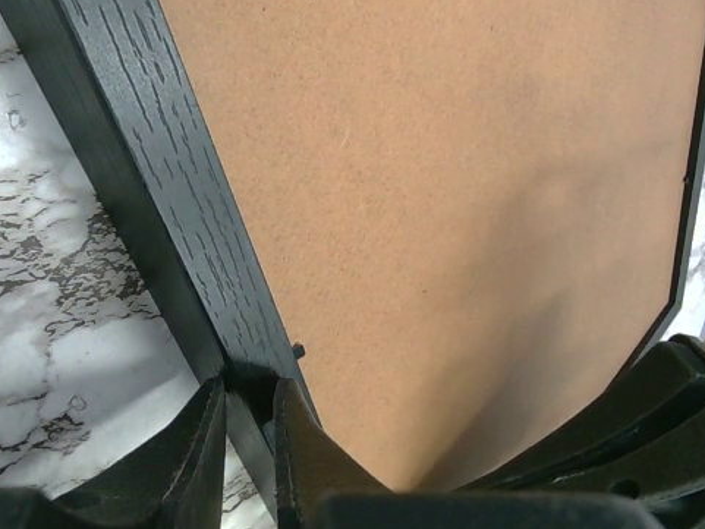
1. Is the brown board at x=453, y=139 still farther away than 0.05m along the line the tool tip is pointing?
yes
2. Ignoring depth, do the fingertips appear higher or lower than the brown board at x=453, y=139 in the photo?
lower
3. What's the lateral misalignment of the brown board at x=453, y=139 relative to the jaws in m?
right by 0.065
